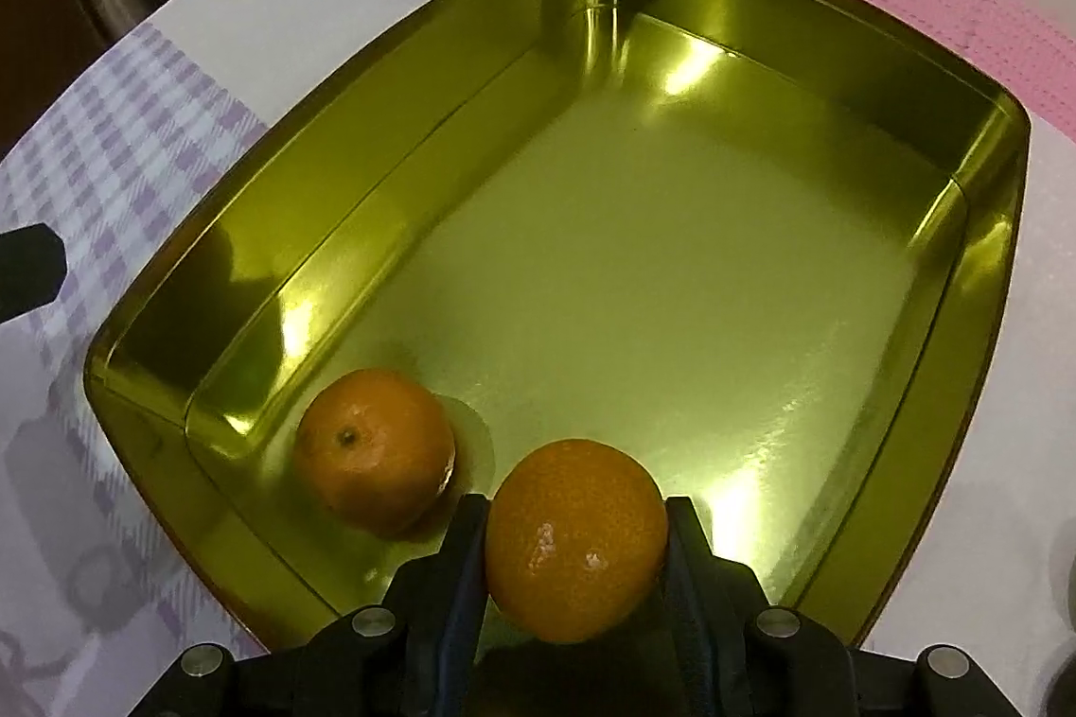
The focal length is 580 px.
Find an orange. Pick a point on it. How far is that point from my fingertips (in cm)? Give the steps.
Where the fingertips would meet: at (577, 523), depth ~ 12.9 cm
Orange: at (577, 529), depth ~ 10.0 cm
Forward = object depth - fingertip depth = 10.0 - 12.9 = -2.9 cm
Right of the fingertips ~ 0.0 cm
Down from the fingertips ~ -0.7 cm
Total distance = sqrt(forward**2 + right**2 + down**2) = sqrt((-2.9)**2 + 0.0**2 + (-0.7)**2) = 3.0 cm
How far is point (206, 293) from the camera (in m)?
0.14
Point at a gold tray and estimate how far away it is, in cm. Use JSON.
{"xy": [645, 191], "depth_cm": 17.5}
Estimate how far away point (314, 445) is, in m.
0.12
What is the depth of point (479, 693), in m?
0.12
